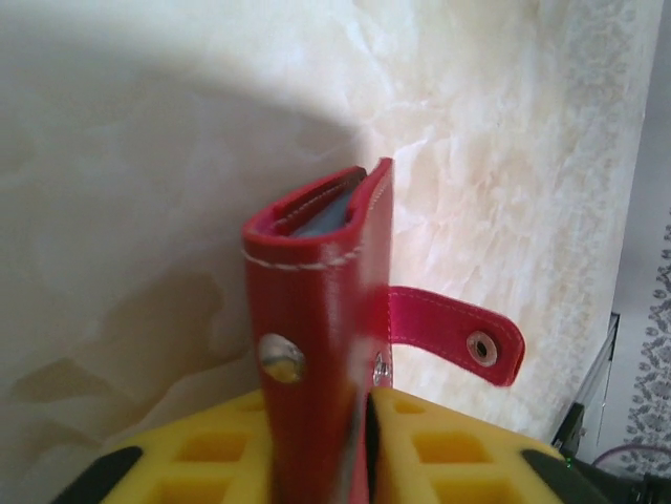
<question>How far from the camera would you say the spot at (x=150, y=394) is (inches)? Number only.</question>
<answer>3.3</answer>
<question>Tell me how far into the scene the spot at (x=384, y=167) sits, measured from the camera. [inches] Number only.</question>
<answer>3.9</answer>
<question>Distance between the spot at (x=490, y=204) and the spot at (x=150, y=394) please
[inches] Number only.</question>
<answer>6.5</answer>
